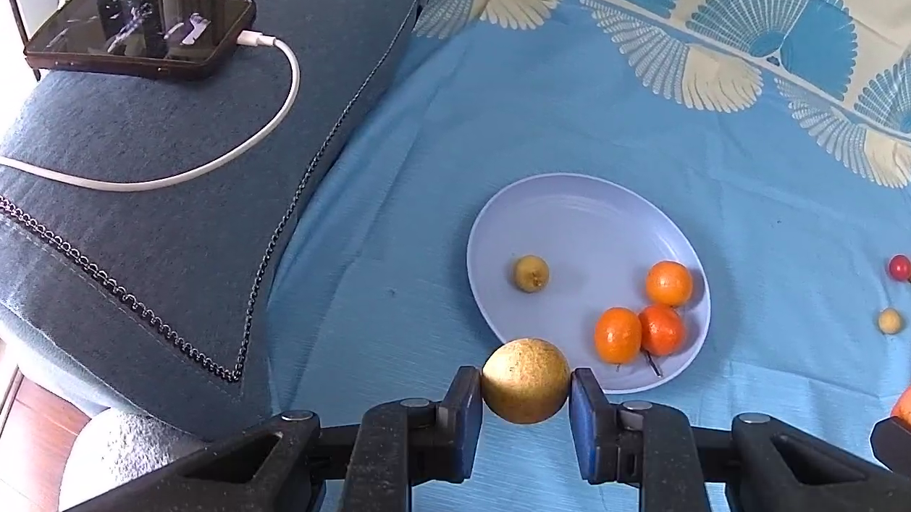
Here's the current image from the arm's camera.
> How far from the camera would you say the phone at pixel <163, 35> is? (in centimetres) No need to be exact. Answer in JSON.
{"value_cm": 24}
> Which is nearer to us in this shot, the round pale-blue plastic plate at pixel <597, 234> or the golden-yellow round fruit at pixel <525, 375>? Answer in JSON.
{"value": "golden-yellow round fruit"}
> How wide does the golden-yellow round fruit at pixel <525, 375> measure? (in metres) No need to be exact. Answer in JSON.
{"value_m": 0.02}
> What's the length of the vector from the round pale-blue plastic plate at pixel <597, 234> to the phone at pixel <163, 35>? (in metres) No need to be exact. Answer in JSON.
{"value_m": 0.35}
